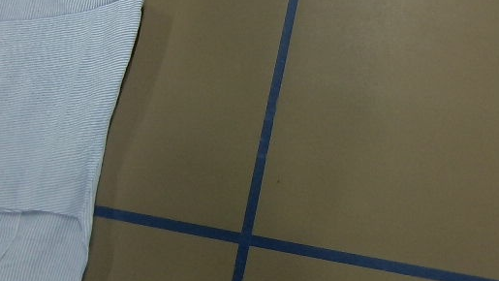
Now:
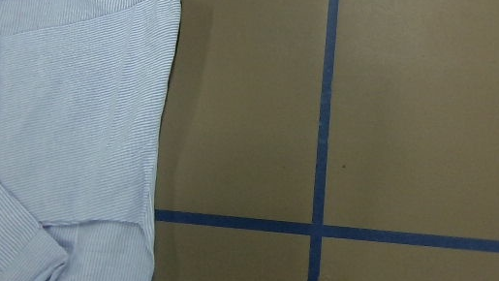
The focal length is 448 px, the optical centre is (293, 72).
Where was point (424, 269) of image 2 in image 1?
out of view
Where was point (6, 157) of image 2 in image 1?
out of view
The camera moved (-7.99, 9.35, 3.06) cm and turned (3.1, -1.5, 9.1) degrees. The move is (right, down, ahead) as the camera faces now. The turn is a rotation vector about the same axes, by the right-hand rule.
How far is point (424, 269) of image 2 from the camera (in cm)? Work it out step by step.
In image 1: out of view, so can't triangulate
Estimated depth ~ 35.7 cm
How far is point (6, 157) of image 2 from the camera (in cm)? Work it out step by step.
In image 1: out of view, so can't triangulate
Estimated depth ~ 40.3 cm
